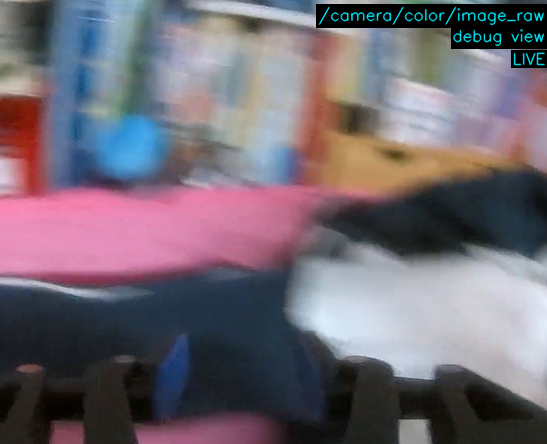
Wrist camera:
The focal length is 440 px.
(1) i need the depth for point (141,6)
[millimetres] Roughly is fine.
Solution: approx. 426 millimeters
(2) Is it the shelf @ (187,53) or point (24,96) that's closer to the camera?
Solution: point (24,96)
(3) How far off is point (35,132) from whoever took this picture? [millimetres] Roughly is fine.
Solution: approx. 406 millimeters
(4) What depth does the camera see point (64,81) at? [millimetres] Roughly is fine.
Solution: approx. 408 millimeters
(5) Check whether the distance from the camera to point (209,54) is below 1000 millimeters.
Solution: yep
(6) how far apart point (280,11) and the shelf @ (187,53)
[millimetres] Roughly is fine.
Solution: approx. 135 millimeters
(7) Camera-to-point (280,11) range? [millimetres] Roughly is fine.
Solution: approx. 514 millimeters
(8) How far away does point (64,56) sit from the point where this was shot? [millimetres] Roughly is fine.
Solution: approx. 397 millimeters
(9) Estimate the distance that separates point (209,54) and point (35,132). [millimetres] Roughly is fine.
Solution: approx. 228 millimeters
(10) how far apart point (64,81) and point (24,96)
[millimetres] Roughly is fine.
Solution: approx. 48 millimeters
